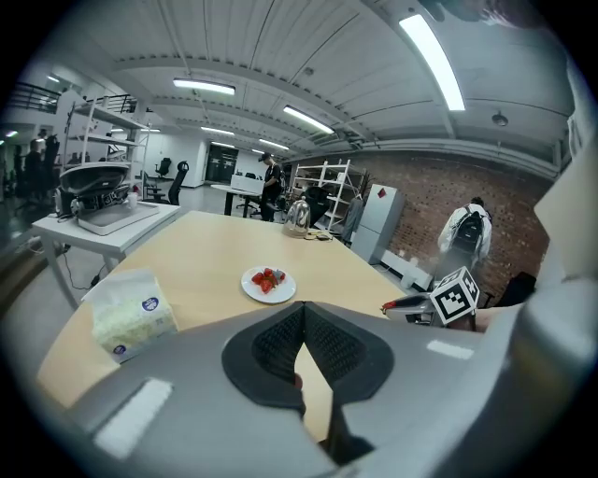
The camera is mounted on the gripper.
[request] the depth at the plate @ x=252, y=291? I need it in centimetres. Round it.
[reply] It's about 33 centimetres away.
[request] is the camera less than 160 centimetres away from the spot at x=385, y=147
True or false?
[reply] false
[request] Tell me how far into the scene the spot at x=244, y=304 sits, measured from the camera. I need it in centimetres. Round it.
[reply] About 29 centimetres from the camera.
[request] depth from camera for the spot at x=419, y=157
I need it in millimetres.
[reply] It's 2086 millimetres away.
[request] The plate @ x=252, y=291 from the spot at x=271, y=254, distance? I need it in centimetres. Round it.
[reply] That's roughly 24 centimetres.
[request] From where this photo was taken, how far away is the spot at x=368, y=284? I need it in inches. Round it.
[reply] Its depth is about 20 inches.
